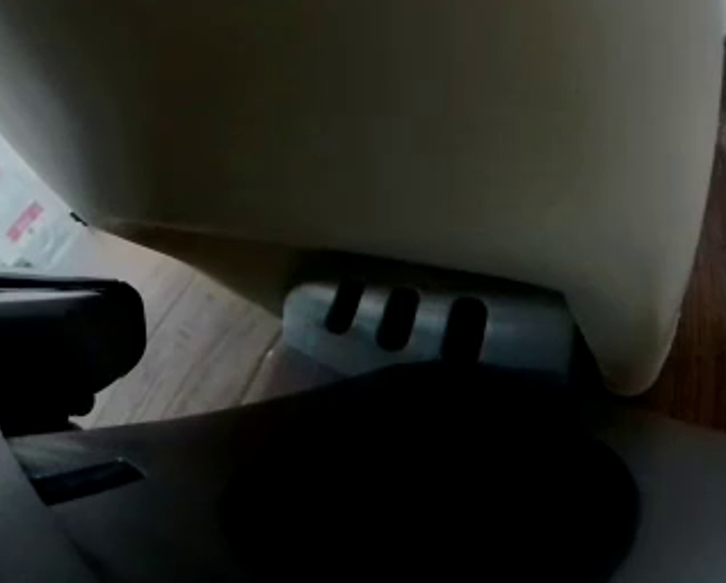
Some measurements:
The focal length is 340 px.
1. Along the viewing direction, how far away is point (234, 385) in m?
Roughly 0.242 metres.
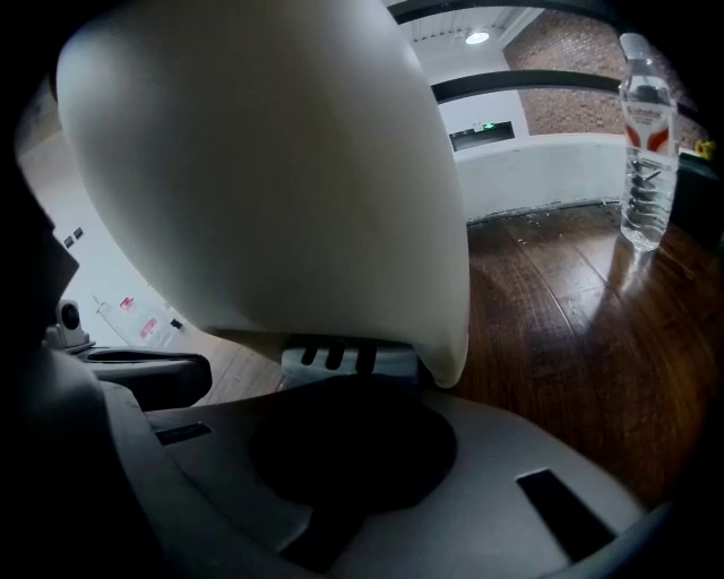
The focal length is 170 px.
2. Along the viewing direction, how far away is point (215, 378) in m?
Roughly 0.282 metres.
